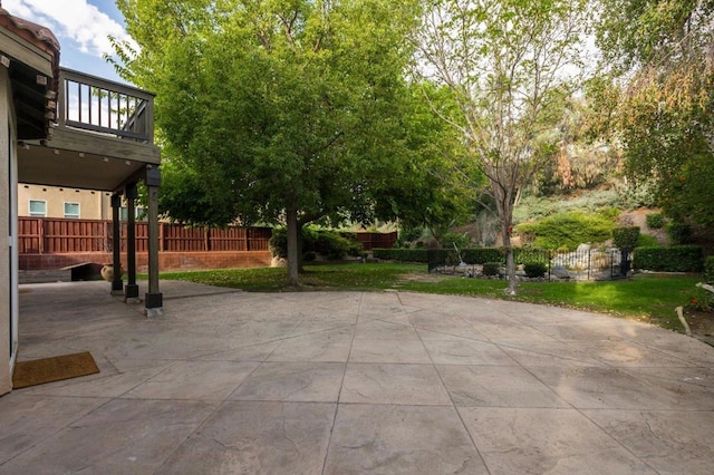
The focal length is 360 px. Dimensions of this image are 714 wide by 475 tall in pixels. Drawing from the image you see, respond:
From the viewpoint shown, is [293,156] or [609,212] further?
[609,212]

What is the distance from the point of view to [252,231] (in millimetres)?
21219

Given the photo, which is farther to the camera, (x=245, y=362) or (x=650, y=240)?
(x=650, y=240)

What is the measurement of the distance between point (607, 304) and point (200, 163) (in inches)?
447

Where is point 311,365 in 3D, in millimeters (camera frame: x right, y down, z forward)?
(-541, 1530, 4328)

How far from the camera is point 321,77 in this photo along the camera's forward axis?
1039 centimetres

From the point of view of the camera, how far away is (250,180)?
10867 mm

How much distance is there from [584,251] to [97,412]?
22.5m

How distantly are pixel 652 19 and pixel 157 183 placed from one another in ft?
32.5

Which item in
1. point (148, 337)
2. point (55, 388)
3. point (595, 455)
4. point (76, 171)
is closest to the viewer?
point (595, 455)

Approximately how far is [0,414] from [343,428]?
3.00m

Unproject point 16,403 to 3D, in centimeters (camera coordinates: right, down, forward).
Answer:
(-318, 155, 337)

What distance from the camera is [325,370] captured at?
4133mm

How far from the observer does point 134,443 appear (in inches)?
104

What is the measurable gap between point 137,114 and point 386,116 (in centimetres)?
664

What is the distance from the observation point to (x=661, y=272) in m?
13.8

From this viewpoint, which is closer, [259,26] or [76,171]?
[76,171]

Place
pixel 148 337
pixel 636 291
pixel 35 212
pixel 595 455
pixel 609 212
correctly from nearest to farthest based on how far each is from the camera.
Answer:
pixel 595 455
pixel 148 337
pixel 636 291
pixel 35 212
pixel 609 212

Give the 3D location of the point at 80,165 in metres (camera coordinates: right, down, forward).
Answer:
(-5.72, -1.49, 7.49)

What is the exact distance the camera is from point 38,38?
3578 millimetres

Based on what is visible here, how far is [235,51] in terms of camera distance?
33.8 ft

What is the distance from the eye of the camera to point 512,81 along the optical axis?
10.4 metres

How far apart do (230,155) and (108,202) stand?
52.3ft
